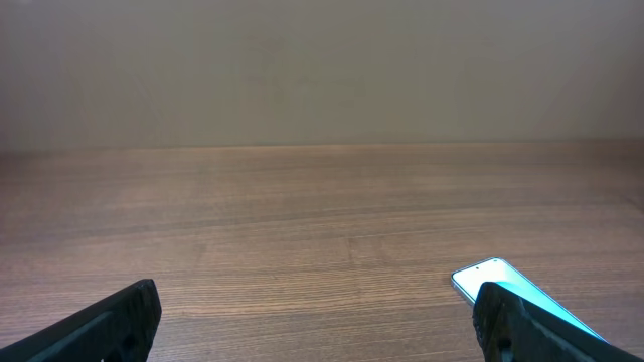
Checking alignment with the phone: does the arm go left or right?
right
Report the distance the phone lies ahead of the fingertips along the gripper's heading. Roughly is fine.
19 cm
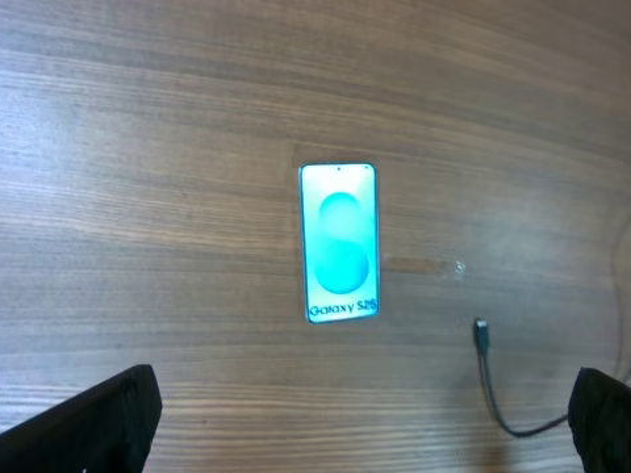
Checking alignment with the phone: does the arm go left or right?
left
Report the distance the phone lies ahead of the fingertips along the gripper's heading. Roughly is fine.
28 cm
